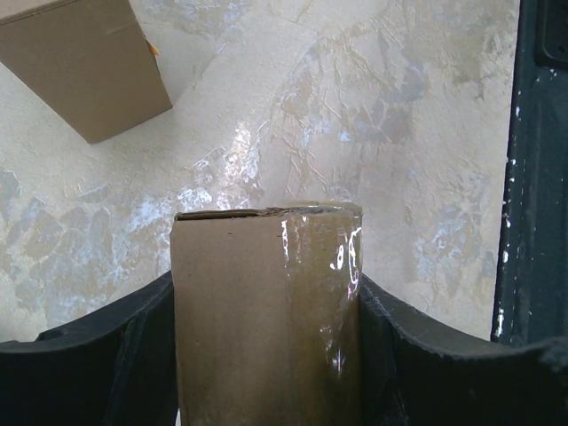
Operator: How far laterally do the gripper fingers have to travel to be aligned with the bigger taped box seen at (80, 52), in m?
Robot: 0.091 m left
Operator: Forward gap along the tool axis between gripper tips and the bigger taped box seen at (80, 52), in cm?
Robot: 8.6 cm
